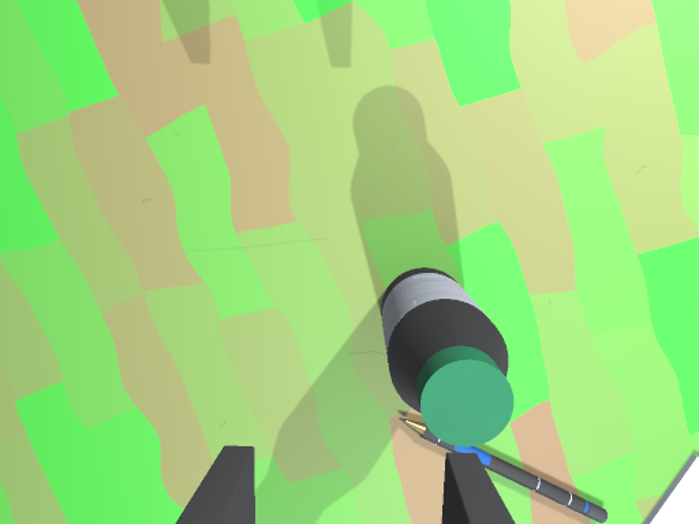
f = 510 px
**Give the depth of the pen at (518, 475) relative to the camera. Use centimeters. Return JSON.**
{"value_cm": 28.4}

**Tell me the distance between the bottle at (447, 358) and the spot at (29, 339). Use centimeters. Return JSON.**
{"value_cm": 24.1}

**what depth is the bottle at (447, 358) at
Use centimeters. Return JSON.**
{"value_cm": 16.7}

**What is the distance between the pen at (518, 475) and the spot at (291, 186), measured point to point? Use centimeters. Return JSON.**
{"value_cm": 20.2}

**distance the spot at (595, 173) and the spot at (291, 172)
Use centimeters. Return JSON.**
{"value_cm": 15.7}

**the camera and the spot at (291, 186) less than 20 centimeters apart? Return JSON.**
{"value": false}

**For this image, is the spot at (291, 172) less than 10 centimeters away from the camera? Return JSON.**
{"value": false}

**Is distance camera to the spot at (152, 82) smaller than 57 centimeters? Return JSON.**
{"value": true}

